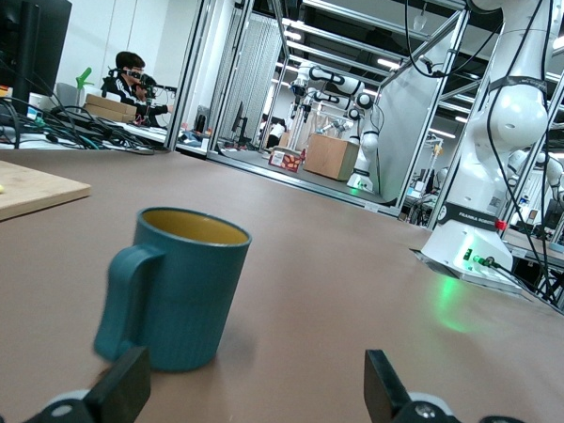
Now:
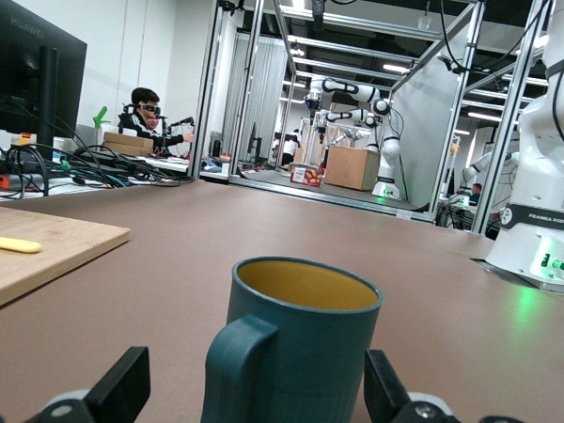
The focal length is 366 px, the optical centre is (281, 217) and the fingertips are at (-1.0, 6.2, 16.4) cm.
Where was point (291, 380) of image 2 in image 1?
[173, 291]
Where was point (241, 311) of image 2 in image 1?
[140, 241]
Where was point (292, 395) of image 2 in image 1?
[173, 302]
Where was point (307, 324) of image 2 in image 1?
[187, 252]
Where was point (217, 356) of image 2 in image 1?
[116, 267]
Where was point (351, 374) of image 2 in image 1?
[219, 291]
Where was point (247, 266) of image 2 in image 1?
[153, 211]
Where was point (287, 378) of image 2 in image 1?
[170, 289]
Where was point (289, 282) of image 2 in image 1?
[181, 225]
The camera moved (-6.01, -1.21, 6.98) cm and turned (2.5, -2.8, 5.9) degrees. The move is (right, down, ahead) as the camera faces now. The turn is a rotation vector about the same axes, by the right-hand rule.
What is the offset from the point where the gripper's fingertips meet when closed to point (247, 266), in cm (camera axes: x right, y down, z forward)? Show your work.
In image 1: (153, 211)
Lens distortion: small
Corrected for the turn = (153, 211) rotated by (-2.5, 2.8, -5.9) degrees = (173, 239)
Shift in x = 173 - 247 = -74 px
Pixels from centre = 173 - 281 = -108 px
Depth = (focal length * move right - pixels from centre * move ahead) / shift = (366 * (-6.01) - (-108) * 6.98) / (-74) = (-2199.66 - (-753.84)) / (-74) = -1445.82 / (-74) = 19.5 cm
Right of the camera = (x - centre x) * depth / focal length = (247 - 281) * 19.5 / 366 = -1.8 cm
Down from the camera = (y - centre y) * depth / focal length = (266 - 217) * 19.5 / 366 = 2.6 cm
Offset = (right, down, depth) - fingertips = (-1.8, 2.6, 19.5) - (-1.0, 6.2, 16.4) = (-0.8, -3.6, 3.1) cm
Between the fingers? no
